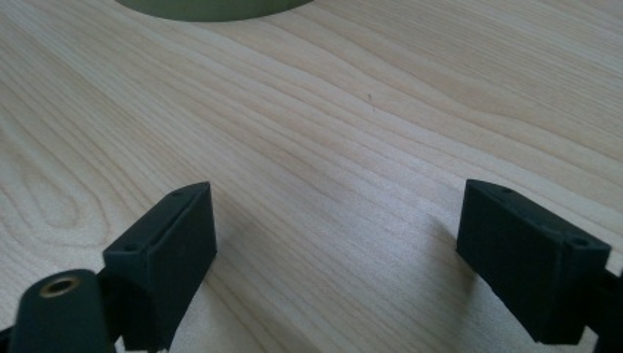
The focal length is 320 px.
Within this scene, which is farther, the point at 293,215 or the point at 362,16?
the point at 362,16

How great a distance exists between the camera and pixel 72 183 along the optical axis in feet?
0.368

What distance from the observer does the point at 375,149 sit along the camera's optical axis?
0.120m

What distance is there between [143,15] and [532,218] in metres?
0.182

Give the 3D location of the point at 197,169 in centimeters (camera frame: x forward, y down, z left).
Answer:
(11.5, -0.2, 4.1)

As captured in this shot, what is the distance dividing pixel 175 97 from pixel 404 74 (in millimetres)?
98

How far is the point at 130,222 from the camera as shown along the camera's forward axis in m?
0.105

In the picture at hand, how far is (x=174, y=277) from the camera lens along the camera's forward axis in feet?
0.215

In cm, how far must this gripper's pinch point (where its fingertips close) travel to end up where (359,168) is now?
1.3

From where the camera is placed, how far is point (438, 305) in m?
0.094

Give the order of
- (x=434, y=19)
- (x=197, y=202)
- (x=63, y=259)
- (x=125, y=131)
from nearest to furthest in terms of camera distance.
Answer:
(x=197, y=202), (x=63, y=259), (x=125, y=131), (x=434, y=19)

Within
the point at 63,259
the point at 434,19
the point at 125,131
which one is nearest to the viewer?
the point at 63,259

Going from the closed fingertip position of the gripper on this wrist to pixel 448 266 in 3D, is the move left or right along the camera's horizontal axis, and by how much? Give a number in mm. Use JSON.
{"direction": "right", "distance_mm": 34}

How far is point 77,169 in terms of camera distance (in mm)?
115

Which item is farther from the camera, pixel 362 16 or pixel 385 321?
pixel 362 16

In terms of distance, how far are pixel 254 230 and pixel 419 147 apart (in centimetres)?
6.8

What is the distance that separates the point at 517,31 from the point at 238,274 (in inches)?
6.58

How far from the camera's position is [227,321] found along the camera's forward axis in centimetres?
9.1

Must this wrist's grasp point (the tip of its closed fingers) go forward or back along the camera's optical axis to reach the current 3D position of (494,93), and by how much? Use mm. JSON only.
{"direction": "forward", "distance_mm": 22}

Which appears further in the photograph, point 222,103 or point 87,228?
point 222,103

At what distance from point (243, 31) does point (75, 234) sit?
11.0 centimetres

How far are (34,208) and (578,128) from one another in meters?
0.203

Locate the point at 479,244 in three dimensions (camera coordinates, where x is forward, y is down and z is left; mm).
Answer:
(81, 17, -43)

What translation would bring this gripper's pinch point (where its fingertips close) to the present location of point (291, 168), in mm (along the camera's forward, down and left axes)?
(3, -9, 16)

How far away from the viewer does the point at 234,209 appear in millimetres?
108

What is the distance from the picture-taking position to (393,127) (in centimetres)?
12.5

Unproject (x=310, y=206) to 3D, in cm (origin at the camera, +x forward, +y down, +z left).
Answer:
(10.9, 1.0, 0.0)
